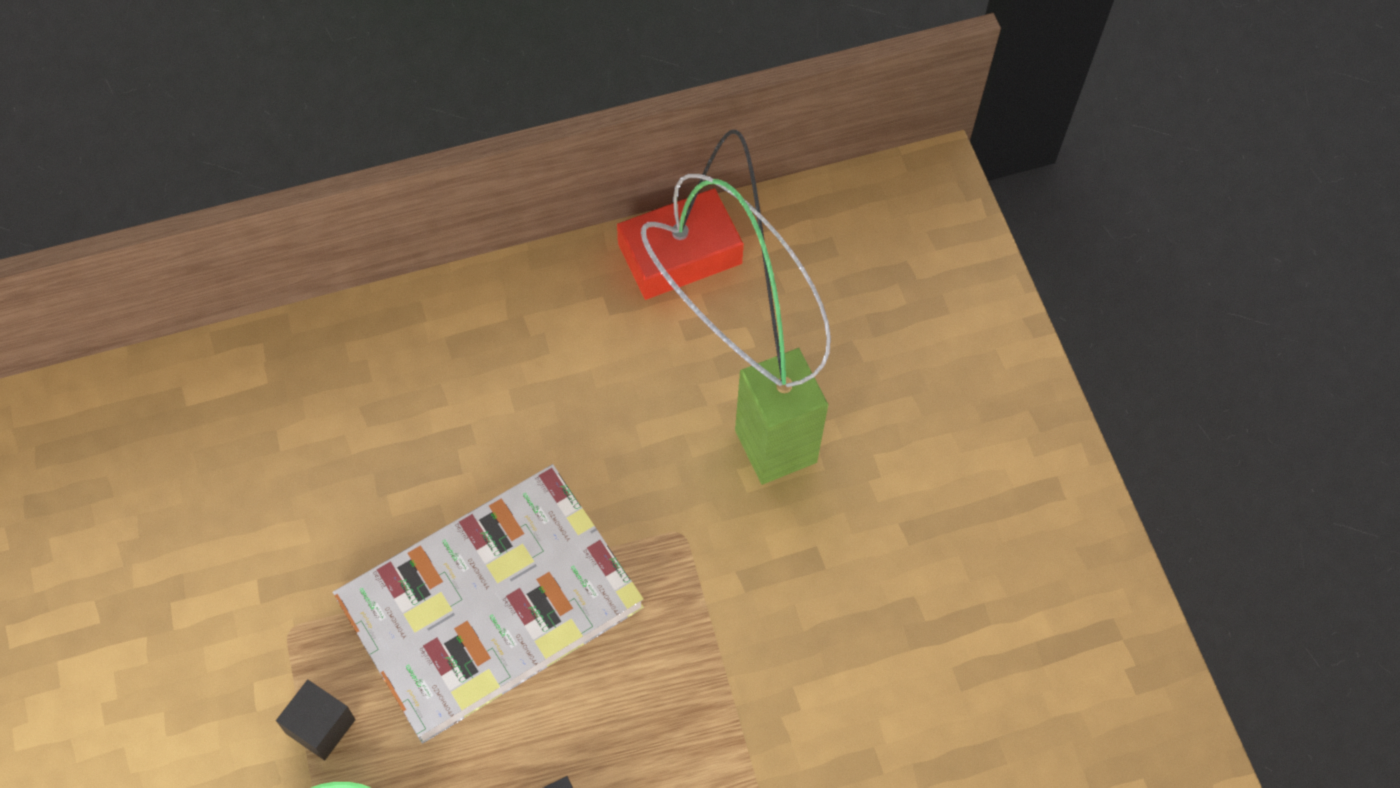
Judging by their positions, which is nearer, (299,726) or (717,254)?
(299,726)

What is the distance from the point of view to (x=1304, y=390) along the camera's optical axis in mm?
2786

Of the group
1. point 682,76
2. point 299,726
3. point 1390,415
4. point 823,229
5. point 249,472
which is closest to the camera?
point 299,726

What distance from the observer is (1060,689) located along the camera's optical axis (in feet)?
5.379

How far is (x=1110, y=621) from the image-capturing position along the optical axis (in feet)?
5.478

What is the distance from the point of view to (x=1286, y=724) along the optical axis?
8.358ft

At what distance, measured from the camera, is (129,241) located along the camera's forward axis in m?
1.633

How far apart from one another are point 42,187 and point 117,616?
147.8 centimetres

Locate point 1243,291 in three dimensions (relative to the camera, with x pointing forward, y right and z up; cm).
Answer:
(286.3, 89.4, 16.9)

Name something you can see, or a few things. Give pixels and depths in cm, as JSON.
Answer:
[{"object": "cube", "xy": [316, 719], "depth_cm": 156.8}]

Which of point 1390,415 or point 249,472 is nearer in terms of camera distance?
point 249,472

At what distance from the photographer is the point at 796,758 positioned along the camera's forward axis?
63.26 inches

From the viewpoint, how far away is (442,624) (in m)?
1.630

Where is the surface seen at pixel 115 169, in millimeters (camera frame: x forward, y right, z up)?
(2928, -983, 378)

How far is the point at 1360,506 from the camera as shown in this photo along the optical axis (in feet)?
8.857

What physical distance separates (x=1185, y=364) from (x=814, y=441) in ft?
4.301

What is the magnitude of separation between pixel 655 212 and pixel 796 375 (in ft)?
0.940

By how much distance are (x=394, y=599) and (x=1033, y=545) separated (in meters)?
0.619
